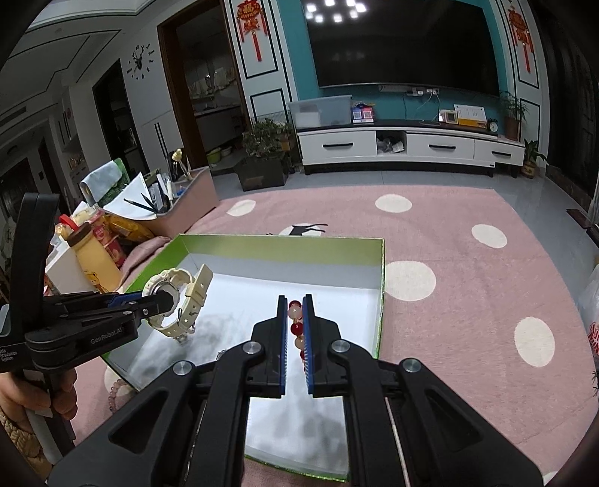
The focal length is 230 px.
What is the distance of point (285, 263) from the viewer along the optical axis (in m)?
0.270

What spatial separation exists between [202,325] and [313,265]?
15.3cm

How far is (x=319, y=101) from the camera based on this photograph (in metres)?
1.471

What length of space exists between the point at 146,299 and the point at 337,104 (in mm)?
1735

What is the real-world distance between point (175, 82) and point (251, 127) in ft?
3.838

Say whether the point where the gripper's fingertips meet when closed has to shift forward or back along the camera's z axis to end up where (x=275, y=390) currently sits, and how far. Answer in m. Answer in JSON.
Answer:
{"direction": "back", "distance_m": 0.065}

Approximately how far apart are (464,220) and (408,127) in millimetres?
1445

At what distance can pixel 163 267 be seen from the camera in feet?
0.903

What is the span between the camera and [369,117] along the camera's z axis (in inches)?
60.11

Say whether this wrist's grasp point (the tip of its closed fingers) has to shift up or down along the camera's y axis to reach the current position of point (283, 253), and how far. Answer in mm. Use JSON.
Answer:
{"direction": "up", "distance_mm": 26}

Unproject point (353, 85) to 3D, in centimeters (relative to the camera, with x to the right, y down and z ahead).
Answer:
(47.0, -129.1, 152.1)

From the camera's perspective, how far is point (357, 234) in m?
0.353

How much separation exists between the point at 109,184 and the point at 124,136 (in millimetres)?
3648

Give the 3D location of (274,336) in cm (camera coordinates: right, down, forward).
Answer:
(-0.9, 3.8, 8.8)

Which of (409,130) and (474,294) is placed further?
(409,130)

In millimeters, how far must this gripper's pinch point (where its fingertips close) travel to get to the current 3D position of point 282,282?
163

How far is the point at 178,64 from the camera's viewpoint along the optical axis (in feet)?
5.890

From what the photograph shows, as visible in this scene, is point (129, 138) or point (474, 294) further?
point (129, 138)

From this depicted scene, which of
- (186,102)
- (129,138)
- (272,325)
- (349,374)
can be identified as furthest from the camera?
(129,138)

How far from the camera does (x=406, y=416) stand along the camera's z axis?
5.0cm

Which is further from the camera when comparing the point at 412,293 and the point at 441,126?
the point at 441,126

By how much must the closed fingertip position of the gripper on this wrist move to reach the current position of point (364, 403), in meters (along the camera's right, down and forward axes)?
(0.018, 0.008, -0.079)

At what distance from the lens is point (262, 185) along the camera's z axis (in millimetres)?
1806

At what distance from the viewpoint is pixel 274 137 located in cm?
182.2

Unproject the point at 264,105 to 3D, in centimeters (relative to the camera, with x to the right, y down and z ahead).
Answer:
(-28.7, -125.8, 181.9)

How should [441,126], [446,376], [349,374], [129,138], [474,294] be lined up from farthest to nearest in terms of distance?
1. [129,138]
2. [441,126]
3. [474,294]
4. [446,376]
5. [349,374]

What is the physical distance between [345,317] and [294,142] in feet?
6.246
